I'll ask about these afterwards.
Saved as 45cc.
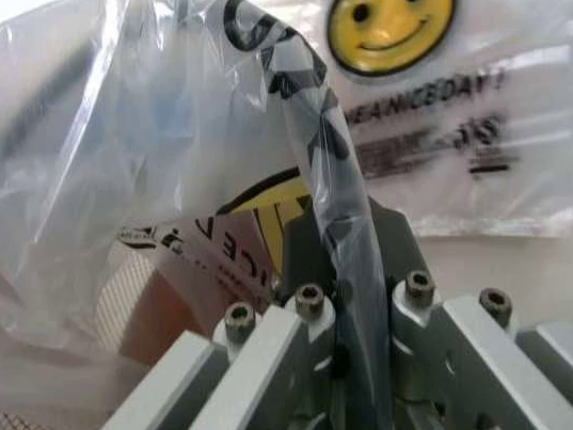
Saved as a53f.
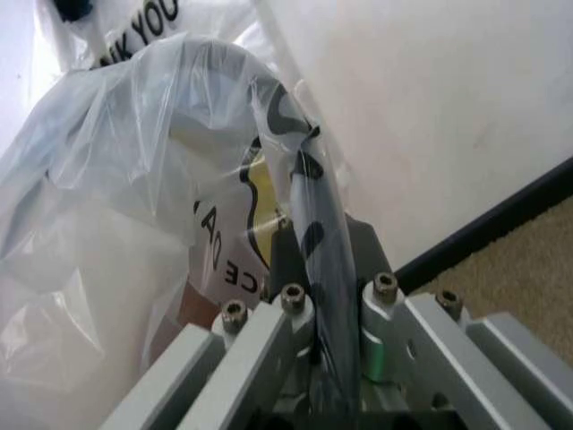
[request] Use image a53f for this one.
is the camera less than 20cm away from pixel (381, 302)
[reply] yes
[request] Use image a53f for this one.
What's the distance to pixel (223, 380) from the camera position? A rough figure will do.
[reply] Estimated at 6cm.
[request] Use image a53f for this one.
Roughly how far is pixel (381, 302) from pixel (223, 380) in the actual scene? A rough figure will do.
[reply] Somewhere around 5cm.
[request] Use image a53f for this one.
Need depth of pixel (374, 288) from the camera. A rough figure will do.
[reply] It's about 9cm away.
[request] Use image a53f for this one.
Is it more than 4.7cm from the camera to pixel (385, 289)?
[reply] yes
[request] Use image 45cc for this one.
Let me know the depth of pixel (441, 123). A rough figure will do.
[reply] About 35cm.
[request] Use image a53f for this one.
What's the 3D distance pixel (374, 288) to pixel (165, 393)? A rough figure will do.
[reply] Approximately 6cm.
